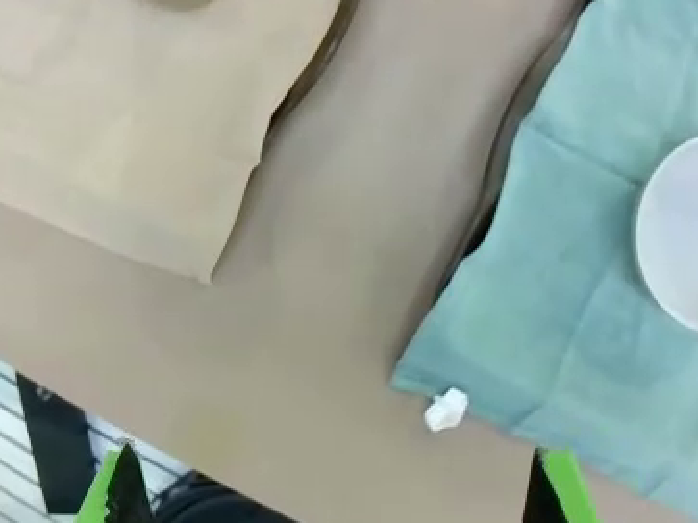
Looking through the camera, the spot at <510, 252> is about 40.6 cm away.
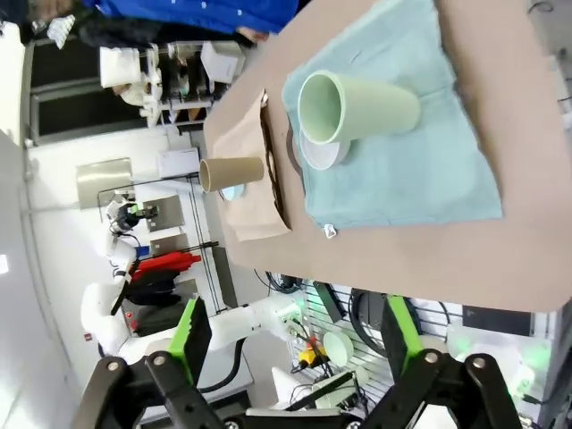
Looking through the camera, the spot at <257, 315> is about 109.3 cm away.
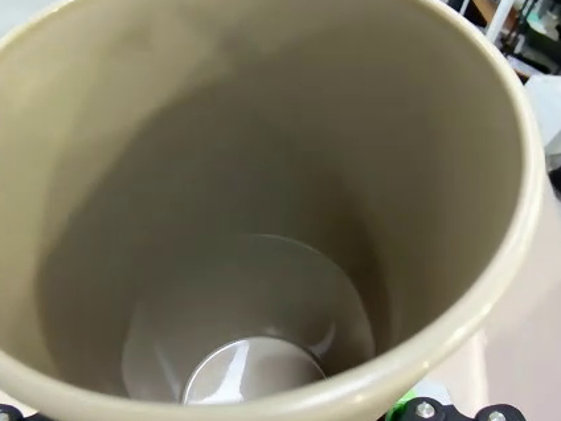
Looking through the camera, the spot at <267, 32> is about 11.5 cm away.
